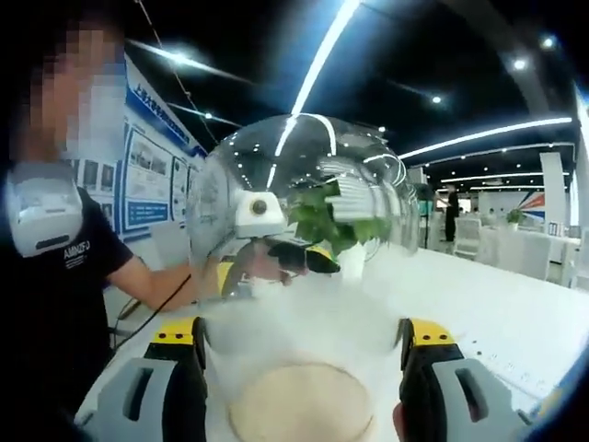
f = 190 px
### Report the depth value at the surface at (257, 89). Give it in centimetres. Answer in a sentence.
The distance between the lens and the surface at (257, 89) is 238.9 centimetres.

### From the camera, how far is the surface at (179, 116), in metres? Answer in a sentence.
The range from the camera to the surface at (179, 116) is 2.434 metres.

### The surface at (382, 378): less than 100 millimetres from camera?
No

